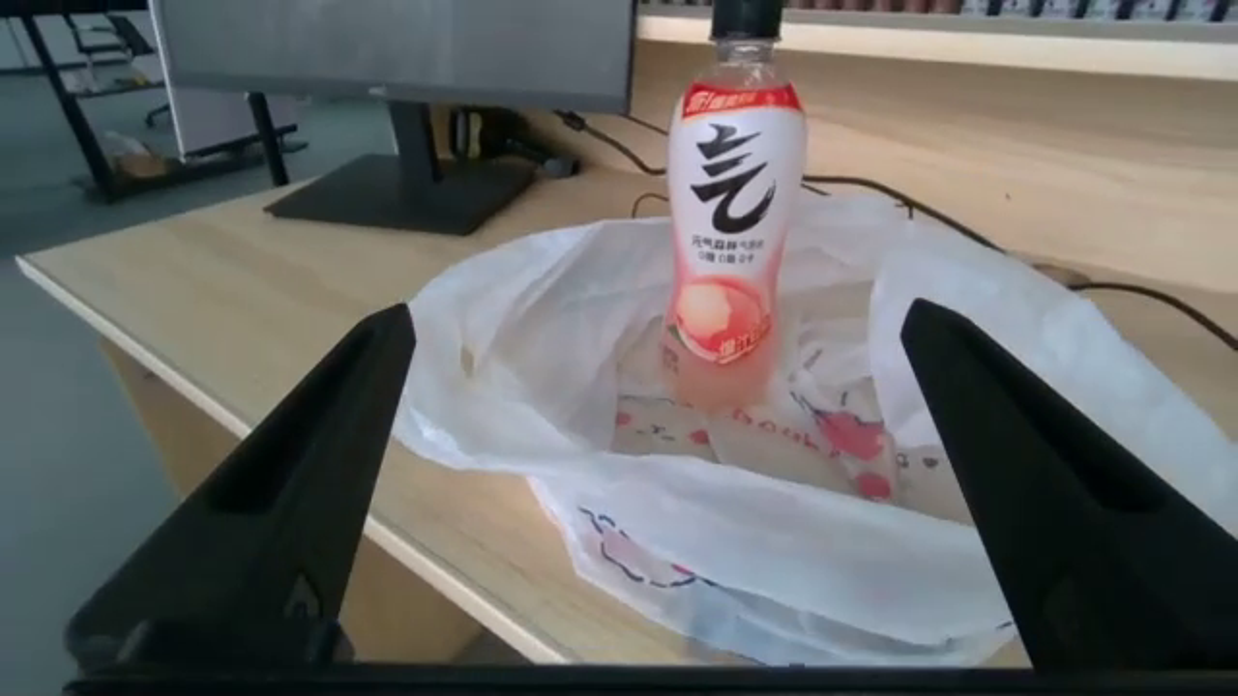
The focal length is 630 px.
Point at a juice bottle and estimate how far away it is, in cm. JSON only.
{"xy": [737, 126], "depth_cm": 28.2}
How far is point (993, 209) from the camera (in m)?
0.538
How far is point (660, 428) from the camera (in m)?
0.353
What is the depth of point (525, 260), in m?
0.350
